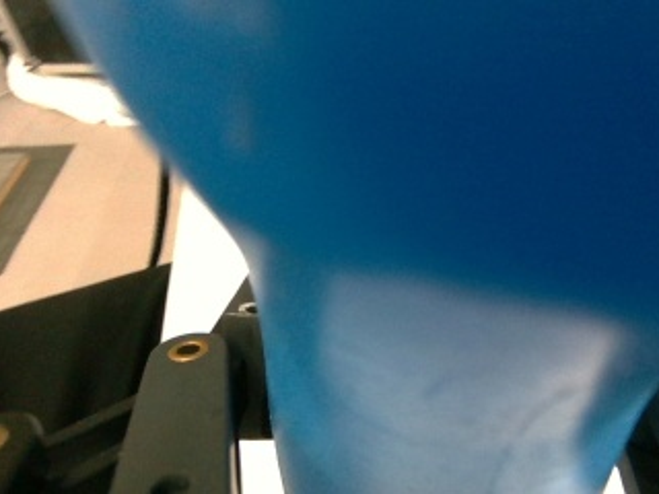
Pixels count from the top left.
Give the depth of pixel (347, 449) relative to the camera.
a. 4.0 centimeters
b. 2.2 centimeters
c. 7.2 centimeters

c

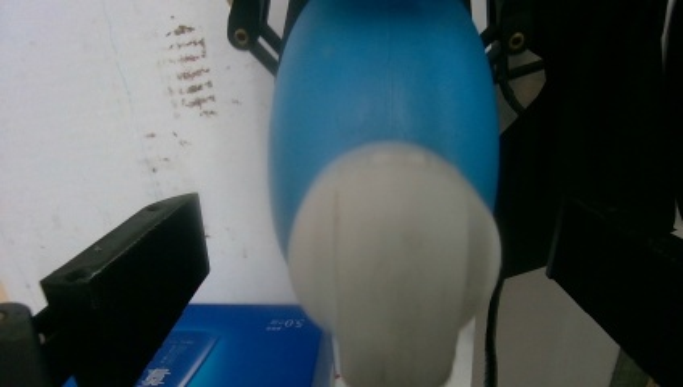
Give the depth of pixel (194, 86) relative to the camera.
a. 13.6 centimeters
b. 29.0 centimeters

b

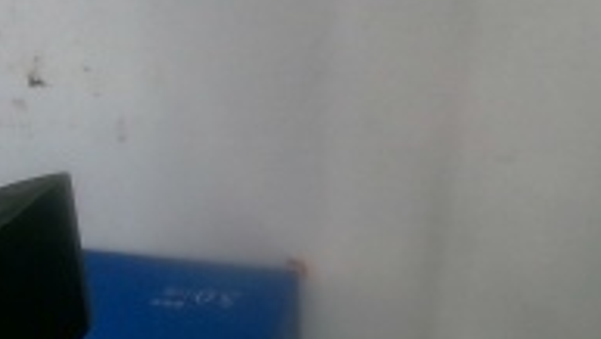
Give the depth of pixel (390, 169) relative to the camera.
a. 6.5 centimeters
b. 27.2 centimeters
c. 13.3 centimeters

b

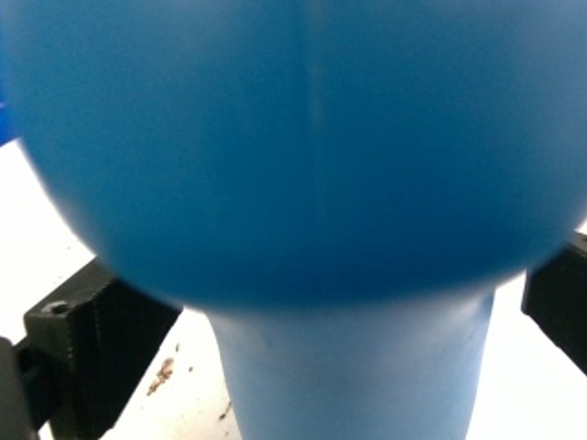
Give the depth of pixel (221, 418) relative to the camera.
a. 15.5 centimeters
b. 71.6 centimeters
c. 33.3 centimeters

a

